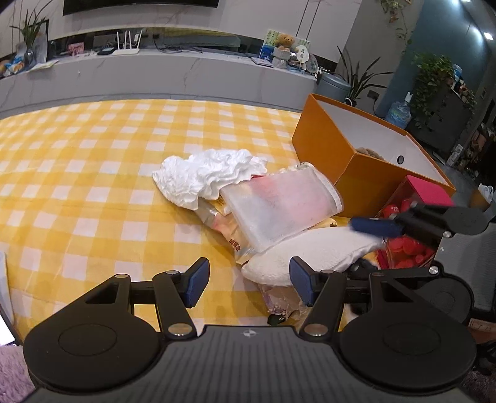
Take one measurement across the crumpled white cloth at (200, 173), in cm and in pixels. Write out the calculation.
Real size ≈ 12.1 cm
Opposite edges: (162, 193), (247, 150)
Size in the image = sqrt((247 - 162)^2 + (193 - 150)^2) = 95 px
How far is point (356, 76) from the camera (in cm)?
174.4
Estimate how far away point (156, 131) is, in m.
0.39
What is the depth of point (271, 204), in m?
0.26
